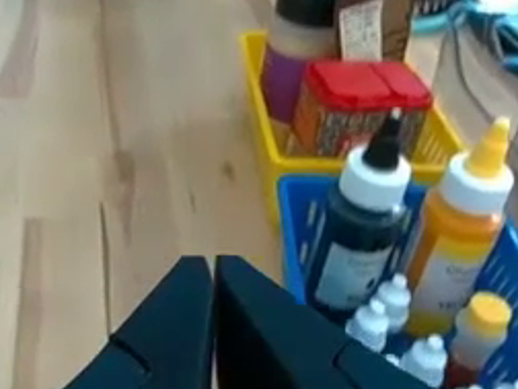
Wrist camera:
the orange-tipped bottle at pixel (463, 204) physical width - 33 millimeters
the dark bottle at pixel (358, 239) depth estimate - 288 millimeters
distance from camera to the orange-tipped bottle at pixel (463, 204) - 281 millimeters
